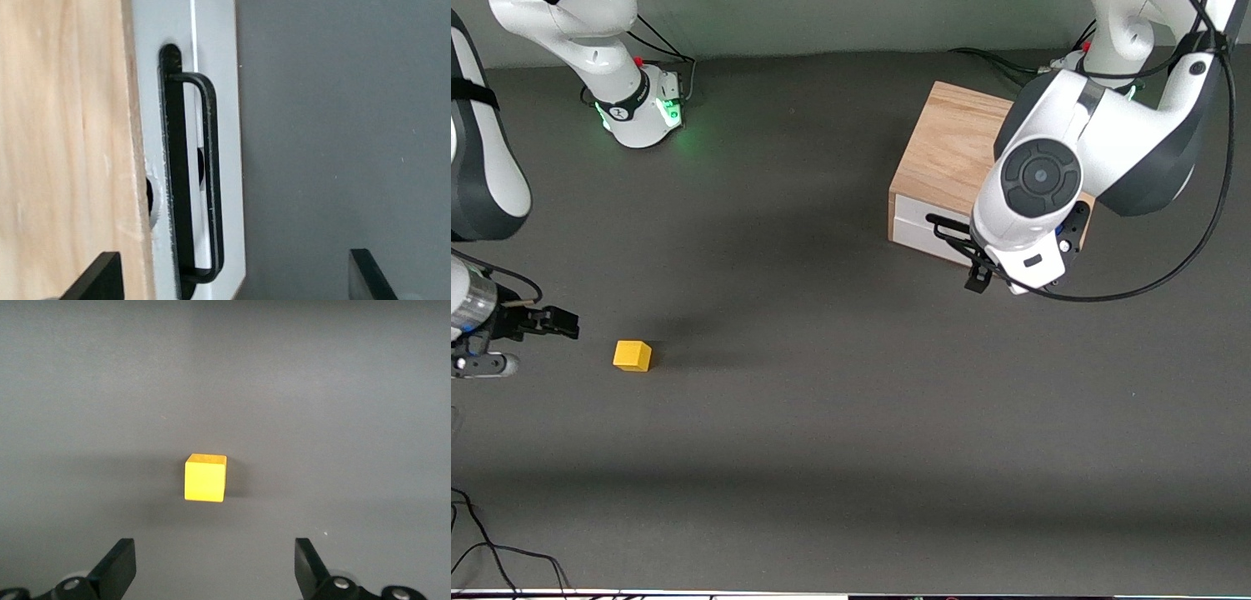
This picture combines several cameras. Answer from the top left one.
The handle near (211, 175) has a depth from the camera of 28.5 centimetres.
For the fingers to point right at the handle near (211, 175), the wrist-cam view says move up.
The arm's lateral step to align the jaws with the handle near (211, 175) is 2.6 centimetres to the left.
